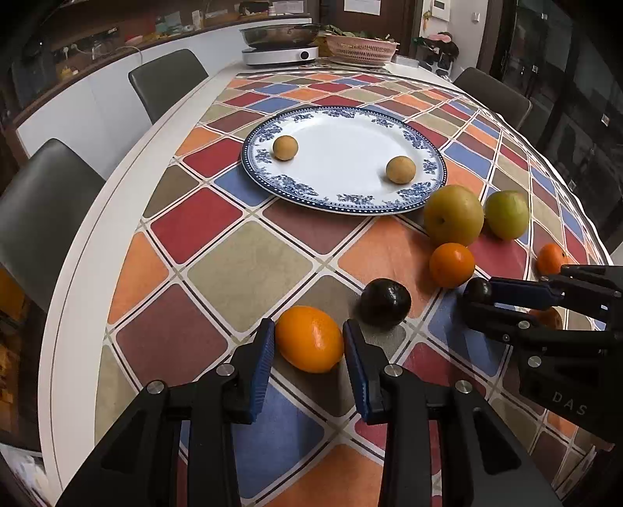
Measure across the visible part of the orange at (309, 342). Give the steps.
Physical span: about 3.2 cm
Edges: (309, 306), (309, 373)
Apparent span = 373 - 306 = 67 px
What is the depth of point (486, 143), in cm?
29.3
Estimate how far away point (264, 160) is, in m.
0.213
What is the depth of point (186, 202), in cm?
20.0
